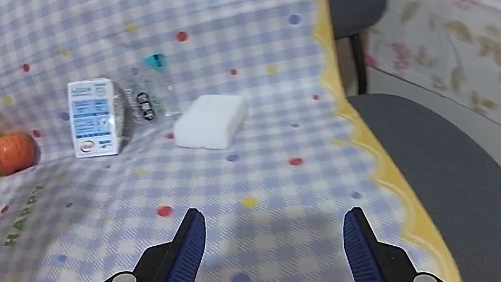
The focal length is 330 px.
camera to the white sponge distance pls
=> Its depth is about 39.9 cm.
Measured side to side, is the white sponge larger than 4 cm?
=> Yes.
Report the depth value at the chair seat at (x=474, y=204).
=> Depth: 26.7 cm.
